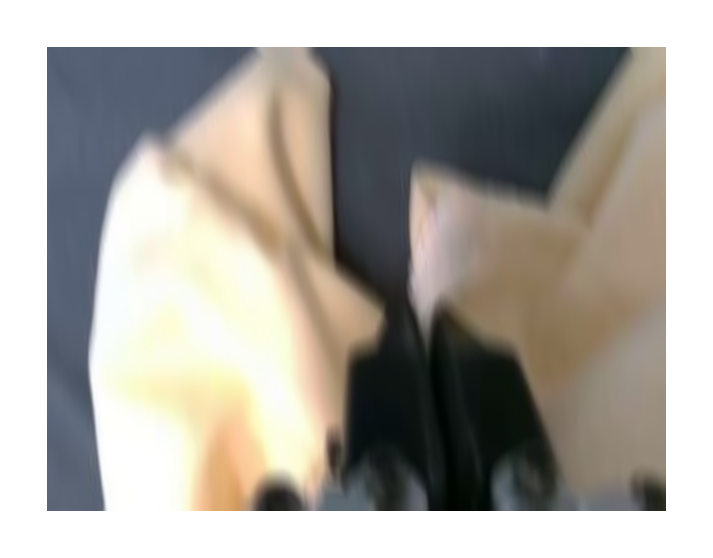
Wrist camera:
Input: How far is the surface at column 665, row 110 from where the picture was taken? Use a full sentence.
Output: Seen from the camera, the surface at column 665, row 110 lies at a depth of 5.1 inches.
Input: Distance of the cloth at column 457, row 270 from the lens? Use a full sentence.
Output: Measured from the camera, the cloth at column 457, row 270 is 5.3 inches away.
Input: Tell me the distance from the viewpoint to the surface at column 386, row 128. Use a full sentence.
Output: The surface at column 386, row 128 appears at a camera distance of 6.6 inches.
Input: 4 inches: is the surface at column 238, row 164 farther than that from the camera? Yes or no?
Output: Yes
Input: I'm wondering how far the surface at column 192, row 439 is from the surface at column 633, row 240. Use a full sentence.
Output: The distance of the surface at column 633, row 240 from the surface at column 192, row 439 is about 4.6 inches.
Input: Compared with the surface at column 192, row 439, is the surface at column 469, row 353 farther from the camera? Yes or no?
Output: No
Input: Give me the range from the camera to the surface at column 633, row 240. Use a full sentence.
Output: Along the camera's viewing axis, the surface at column 633, row 240 is 5.2 inches out.
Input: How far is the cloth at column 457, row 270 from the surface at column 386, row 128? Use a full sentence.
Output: Going straight from the cloth at column 457, row 270 to the surface at column 386, row 128 covers 1.9 inches.
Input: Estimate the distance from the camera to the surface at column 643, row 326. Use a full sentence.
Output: From where the picture was taken, the surface at column 643, row 326 is about 5.2 inches away.
